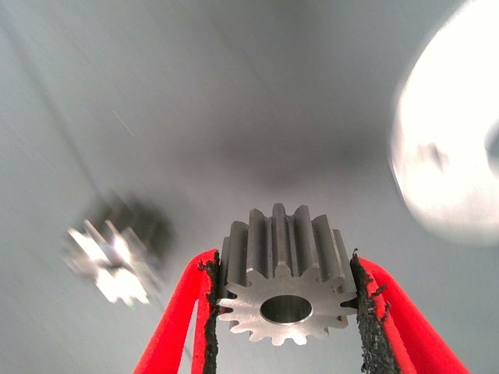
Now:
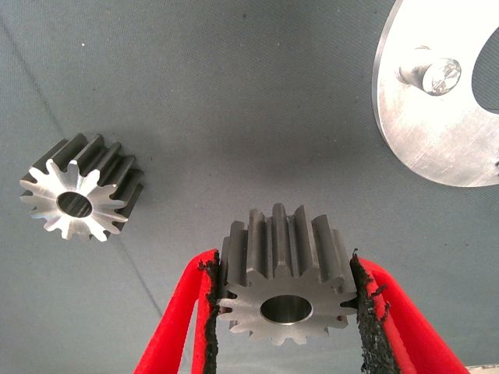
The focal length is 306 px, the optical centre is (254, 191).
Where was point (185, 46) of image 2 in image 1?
[213, 115]
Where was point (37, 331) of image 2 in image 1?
[61, 363]
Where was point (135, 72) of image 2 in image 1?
[165, 138]
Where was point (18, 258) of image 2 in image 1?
[47, 299]
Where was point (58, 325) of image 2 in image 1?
[82, 357]
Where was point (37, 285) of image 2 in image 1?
[64, 322]
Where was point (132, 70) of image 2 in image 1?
[163, 136]
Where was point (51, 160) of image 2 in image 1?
[90, 224]
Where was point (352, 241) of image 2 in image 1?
hidden
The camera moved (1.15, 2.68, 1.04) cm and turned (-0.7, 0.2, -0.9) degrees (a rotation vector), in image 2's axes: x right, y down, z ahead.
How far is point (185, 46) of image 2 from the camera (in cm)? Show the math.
Same point in image 1: (213, 115)
Lens distortion: small
Without the rotation = (213, 115) rotated by (0.7, -0.2, 0.9) degrees = (213, 110)
Parallax in y = 110 − 46 = 64 px
Pixels from centre = 110 − 191 = -81 px
Depth = (focal length × move down − pixels from centre × move ahead) / parallax = (306 × 2.68 − (-81) × 1.04) / 64 = (820.08 − (-84.24)) / 64 = 904.32 / 64 = 14.1 cm
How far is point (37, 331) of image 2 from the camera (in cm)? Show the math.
Same point in image 1: (61, 363)
Lens distortion: small
Without the rotation = (61, 363) rotated by (0.7, -0.2, 0.9) degrees = (58, 355)
Parallax in y = 355 − 331 = 24 px
Pixels from centre = 355 − 191 = 164 px
Depth = (focal length × move down − pixels from centre × move ahead) / parallax = (306 × 2.68 − 164 × 1.04) / 24 = (820.08 − 170.56) / 24 = 649.52 / 24 = 27.1 cm
